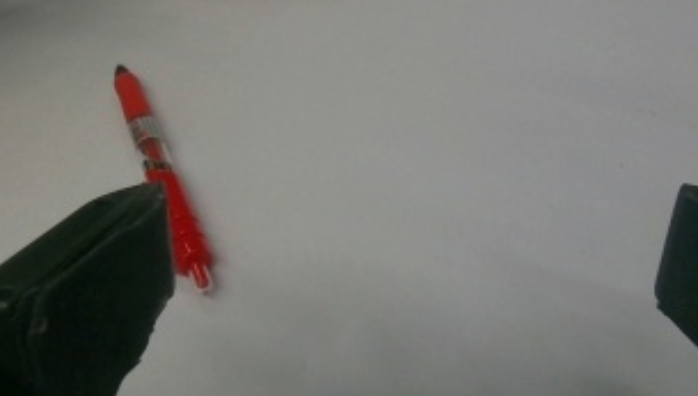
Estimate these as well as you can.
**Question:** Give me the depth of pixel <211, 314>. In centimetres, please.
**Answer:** 15.7

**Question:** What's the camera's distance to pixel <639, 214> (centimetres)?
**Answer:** 16.6

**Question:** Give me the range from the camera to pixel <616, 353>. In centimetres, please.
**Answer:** 13.7

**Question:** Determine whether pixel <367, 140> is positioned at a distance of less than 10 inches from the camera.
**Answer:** Yes.

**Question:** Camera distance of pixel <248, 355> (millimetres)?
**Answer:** 147

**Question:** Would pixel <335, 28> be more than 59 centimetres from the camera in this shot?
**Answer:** No.

